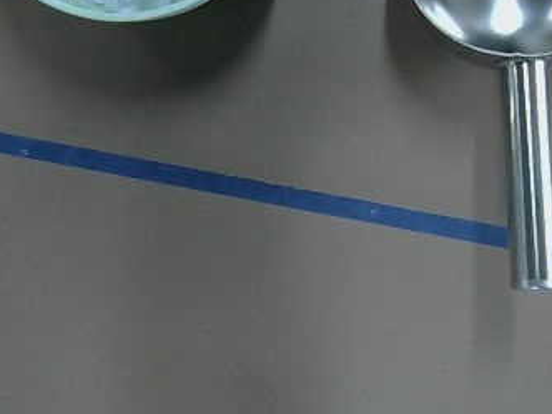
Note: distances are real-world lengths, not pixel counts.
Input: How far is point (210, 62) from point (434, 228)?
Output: 13.3 cm
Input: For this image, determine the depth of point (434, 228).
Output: 36.1 cm
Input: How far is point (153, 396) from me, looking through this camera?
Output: 37.7 cm
